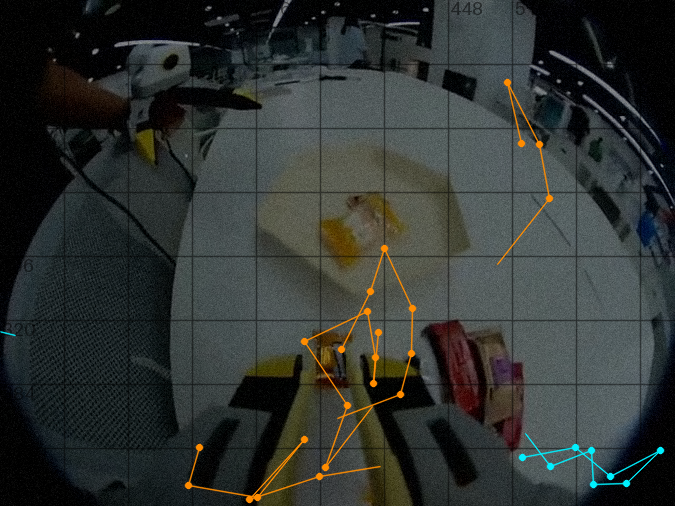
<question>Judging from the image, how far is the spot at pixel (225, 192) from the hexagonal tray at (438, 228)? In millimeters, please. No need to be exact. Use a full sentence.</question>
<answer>Measured in 3D, the distance from the spot at pixel (225, 192) to the hexagonal tray at (438, 228) is 276 millimeters.</answer>
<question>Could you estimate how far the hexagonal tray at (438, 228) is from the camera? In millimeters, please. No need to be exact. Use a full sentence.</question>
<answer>From where the picture was taken, the hexagonal tray at (438, 228) is about 219 millimeters away.</answer>
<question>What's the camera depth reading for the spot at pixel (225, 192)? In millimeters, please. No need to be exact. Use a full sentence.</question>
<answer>The distance from the camera to the spot at pixel (225, 192) comes out to 275 millimeters.</answer>
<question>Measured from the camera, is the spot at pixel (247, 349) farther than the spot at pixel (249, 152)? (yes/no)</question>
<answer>No</answer>
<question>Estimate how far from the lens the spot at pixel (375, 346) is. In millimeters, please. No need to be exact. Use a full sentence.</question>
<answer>From where the picture was taken, the spot at pixel (375, 346) is about 159 millimeters away.</answer>
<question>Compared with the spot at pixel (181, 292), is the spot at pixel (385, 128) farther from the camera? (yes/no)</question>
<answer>Yes</answer>
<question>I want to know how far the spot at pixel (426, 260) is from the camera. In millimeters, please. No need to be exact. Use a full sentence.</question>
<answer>The spot at pixel (426, 260) is at a depth of 194 millimeters.</answer>
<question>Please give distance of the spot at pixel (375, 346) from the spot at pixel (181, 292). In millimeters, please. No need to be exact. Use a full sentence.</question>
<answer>The distance from the spot at pixel (375, 346) to the spot at pixel (181, 292) is 190 millimeters.</answer>
